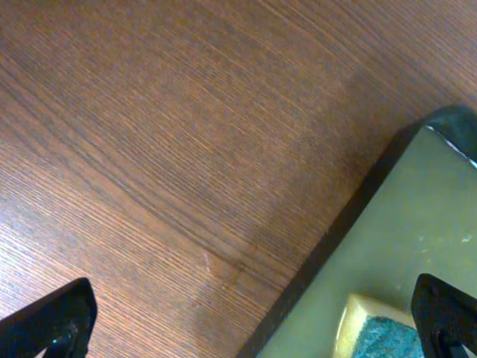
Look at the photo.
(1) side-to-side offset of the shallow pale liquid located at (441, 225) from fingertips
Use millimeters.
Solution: Something like 139 mm to the right.
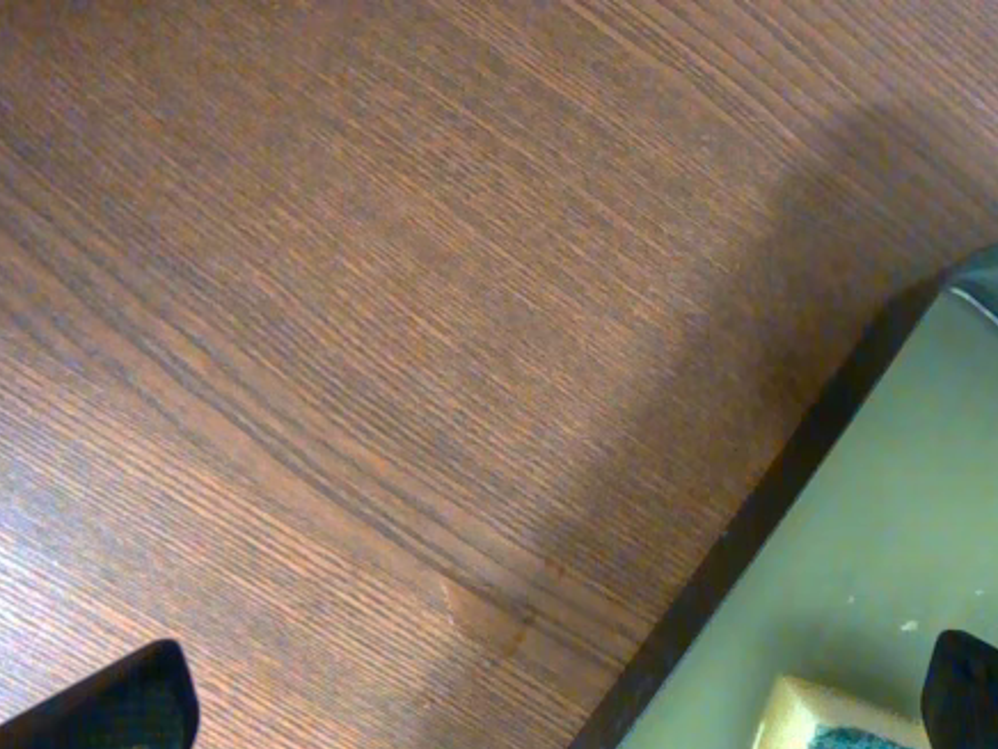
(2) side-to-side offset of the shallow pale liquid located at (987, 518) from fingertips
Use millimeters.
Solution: Something like 138 mm to the right.
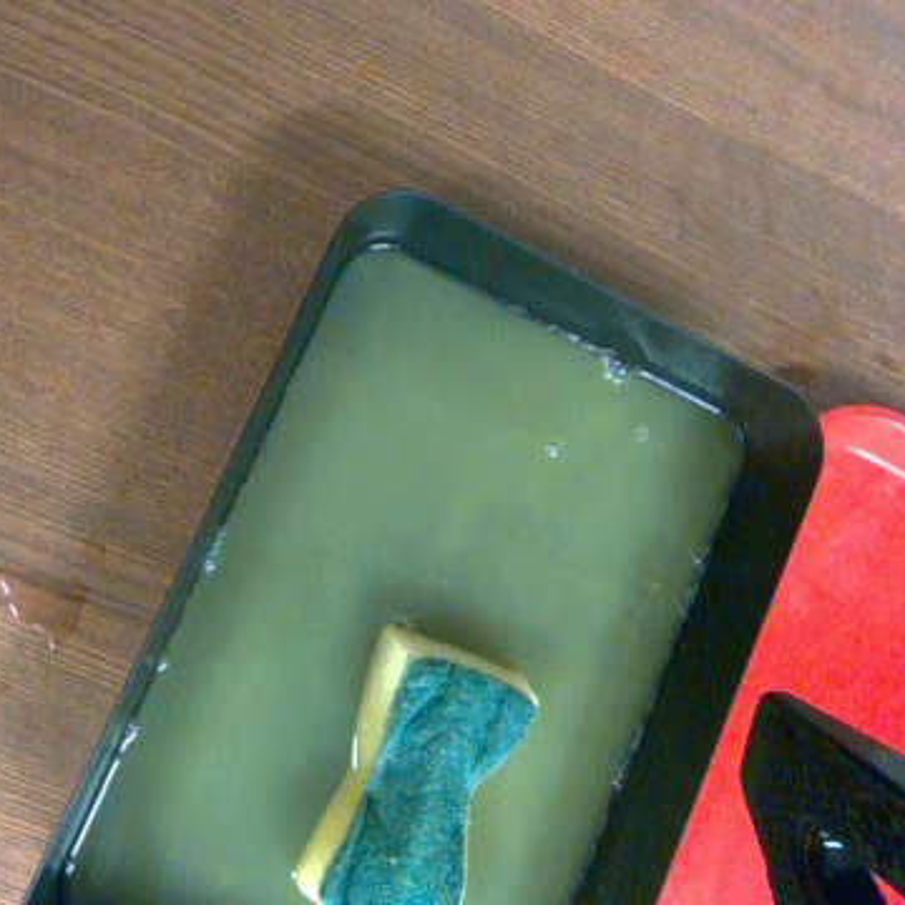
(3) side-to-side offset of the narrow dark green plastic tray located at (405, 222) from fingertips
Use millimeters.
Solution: Something like 19 mm to the right.
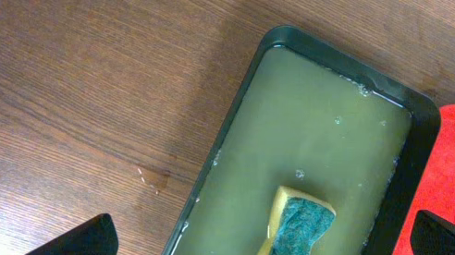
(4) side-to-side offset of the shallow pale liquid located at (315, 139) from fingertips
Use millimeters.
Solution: Something like 50 mm to the right.
